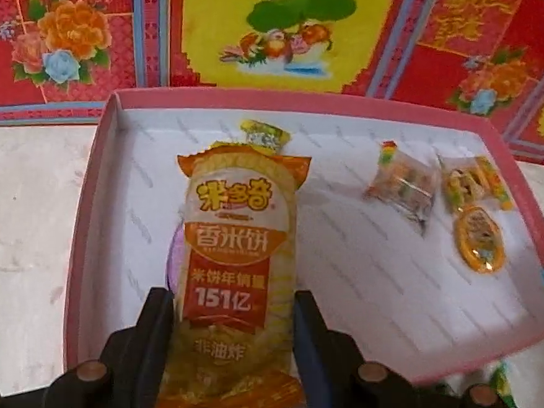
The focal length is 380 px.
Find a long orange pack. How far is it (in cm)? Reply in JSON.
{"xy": [227, 375], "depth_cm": 10.5}
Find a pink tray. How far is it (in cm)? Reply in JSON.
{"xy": [416, 310], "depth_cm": 18.2}
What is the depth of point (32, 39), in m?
0.184
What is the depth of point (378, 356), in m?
0.166
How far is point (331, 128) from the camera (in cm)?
24.8
